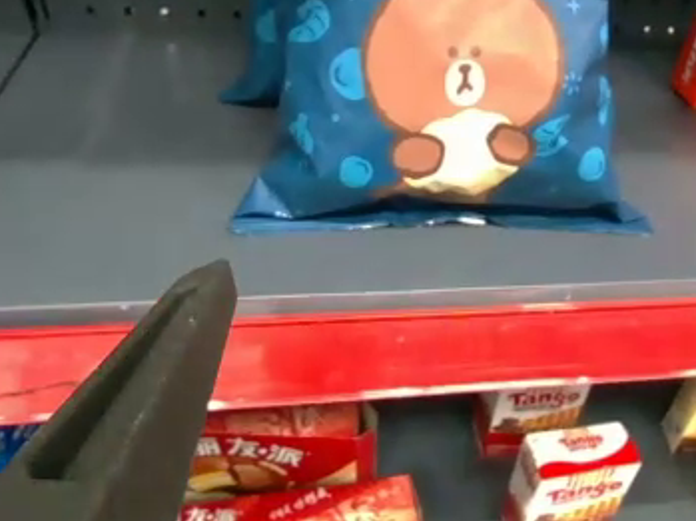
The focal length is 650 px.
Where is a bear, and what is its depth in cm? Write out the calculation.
Position in the image: (427, 84)
Edge pixels: (368, 74), (561, 83)
Apparent size = √((561 − 368)² + (83 − 74)²) = 193 px
Physical size ≈ 8.3 cm
Depth = focal length × physical size / apparent size = 650 × 8.3 / 193 = 28.0 cm
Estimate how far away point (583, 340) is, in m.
0.30
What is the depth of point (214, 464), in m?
0.55
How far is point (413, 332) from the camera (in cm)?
28.5
